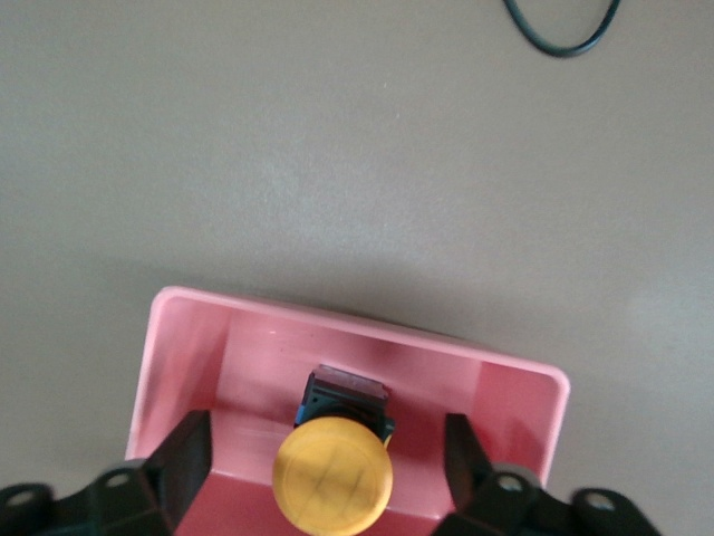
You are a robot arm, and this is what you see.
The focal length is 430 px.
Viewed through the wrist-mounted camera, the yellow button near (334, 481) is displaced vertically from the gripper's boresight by 0.005 m down.
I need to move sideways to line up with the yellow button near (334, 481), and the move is 0.002 m right.
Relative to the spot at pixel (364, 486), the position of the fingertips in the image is higher.
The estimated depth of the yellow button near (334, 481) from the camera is 0.137 m.
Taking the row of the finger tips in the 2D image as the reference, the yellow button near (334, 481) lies below it.
